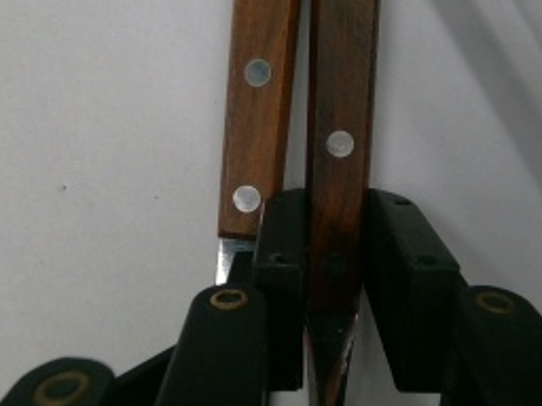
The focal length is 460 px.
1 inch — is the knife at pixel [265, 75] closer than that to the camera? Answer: No.
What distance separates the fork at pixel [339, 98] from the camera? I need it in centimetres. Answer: 8.3 centimetres.
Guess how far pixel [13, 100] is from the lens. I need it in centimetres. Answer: 11.5 centimetres.
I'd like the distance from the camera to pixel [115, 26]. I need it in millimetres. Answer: 112 millimetres.
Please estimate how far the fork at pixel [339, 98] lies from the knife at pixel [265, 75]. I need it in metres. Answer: 0.014 metres.
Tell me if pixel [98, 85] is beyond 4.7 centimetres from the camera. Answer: Yes.
